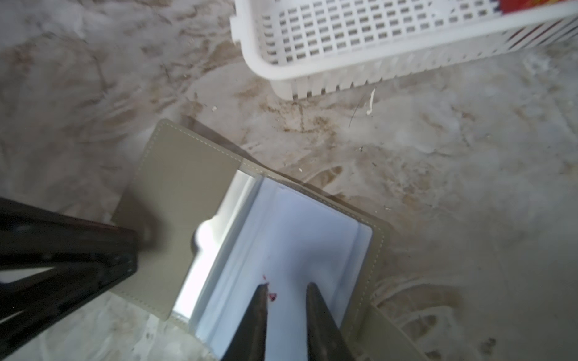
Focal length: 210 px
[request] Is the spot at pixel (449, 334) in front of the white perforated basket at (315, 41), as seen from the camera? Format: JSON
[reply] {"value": true}
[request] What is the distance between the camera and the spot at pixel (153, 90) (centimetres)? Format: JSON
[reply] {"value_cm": 15.7}
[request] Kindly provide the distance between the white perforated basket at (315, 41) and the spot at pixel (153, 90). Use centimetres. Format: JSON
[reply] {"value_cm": 12.7}
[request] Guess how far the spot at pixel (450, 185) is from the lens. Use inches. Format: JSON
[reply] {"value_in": 5.1}
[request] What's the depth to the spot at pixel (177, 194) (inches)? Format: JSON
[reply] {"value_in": 5.2}
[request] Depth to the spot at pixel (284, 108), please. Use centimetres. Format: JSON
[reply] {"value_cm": 14.5}
